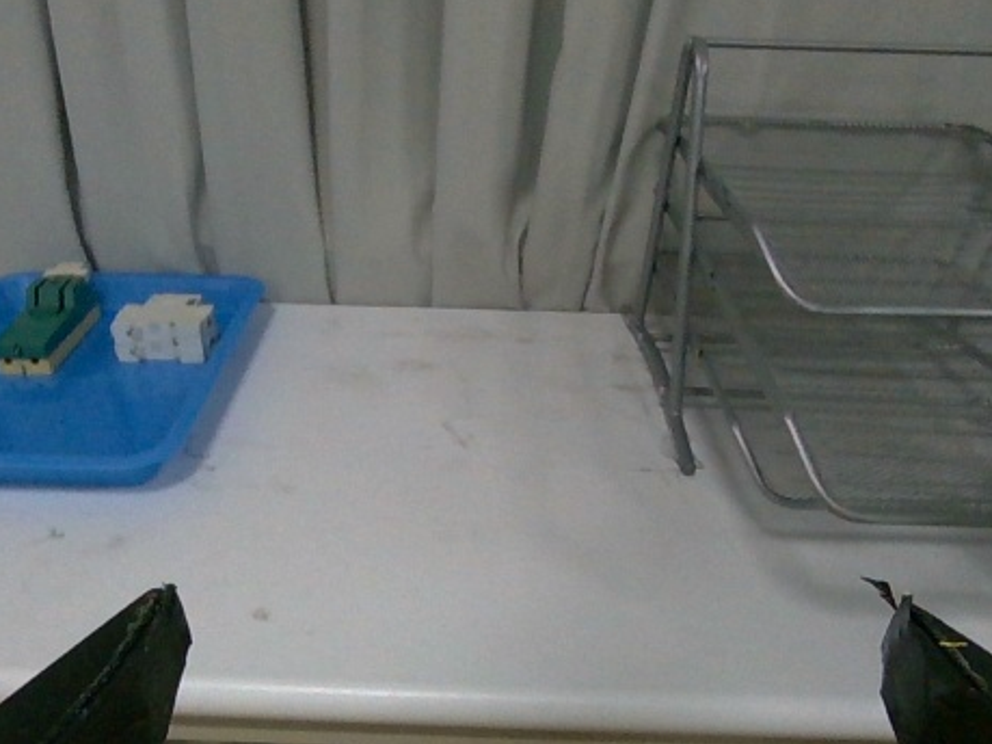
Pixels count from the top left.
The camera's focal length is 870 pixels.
Query: Tell me how far it is between the white block @ (167, 331) and the green-and-cream component @ (46, 316).
Result: approx. 4.9 inches
Query: The white block @ (167, 331), length end to end?
Result: approx. 3.4 inches
